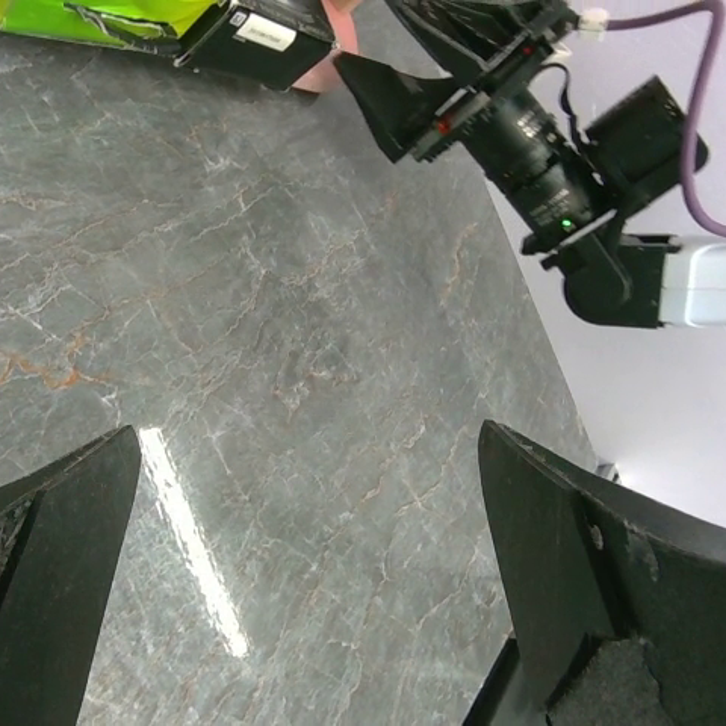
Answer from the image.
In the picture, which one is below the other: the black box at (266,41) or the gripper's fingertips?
the gripper's fingertips

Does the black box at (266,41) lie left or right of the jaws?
left

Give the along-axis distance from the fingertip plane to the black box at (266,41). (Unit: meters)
0.27

